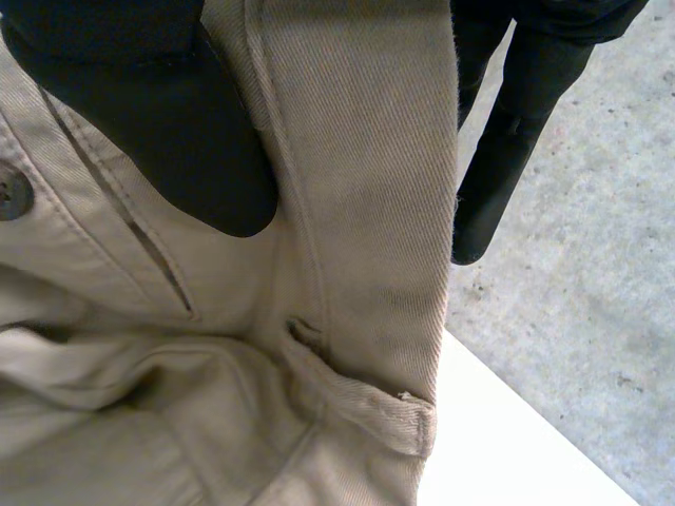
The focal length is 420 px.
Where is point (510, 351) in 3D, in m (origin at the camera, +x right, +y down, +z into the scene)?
(0.242, 0.140, 0.565)

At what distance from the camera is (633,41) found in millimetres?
480

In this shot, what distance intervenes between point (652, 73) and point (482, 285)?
0.316 meters

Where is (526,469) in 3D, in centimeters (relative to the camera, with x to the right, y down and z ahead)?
(22.3, 25.4, 47.5)

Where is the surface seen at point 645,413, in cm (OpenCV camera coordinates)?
(38.4, 20.2, 50.6)

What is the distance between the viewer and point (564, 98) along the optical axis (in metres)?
0.513

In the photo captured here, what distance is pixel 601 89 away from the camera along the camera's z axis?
0.496m

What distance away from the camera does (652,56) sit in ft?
1.554

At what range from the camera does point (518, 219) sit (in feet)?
1.799

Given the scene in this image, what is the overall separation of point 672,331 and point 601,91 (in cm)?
29.9

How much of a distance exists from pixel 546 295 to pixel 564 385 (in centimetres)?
12.0

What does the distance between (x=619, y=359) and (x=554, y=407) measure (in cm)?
10.2

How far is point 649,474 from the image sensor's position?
510 mm

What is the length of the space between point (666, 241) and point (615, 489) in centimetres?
31.8

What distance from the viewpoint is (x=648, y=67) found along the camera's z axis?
0.476m

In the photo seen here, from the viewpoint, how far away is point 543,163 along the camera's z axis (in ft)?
1.739

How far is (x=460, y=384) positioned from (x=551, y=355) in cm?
13.3

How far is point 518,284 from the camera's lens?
555 millimetres
